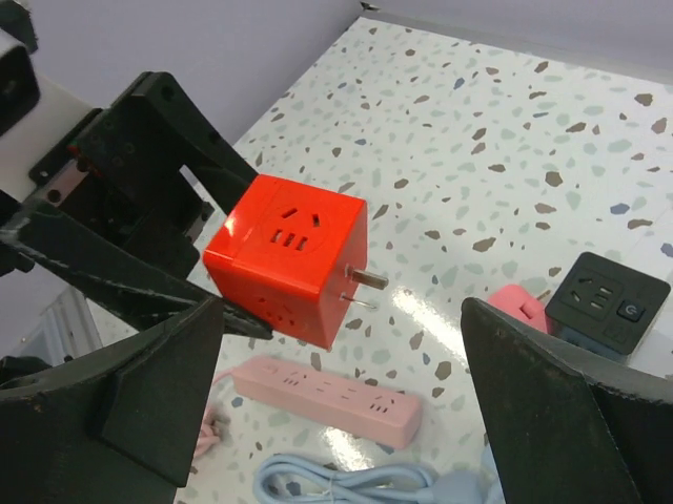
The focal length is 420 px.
> If a curtain were drawn across the photo starting from the left edge, would the pink plug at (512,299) be hidden before the centre is?
No.
> Where should a text box go to avoid covering the black cube socket, left or right?
Left.
> From the camera's view, if the gripper moved a little leftward, would the space between it and the black cube socket get larger or smaller?
Larger.
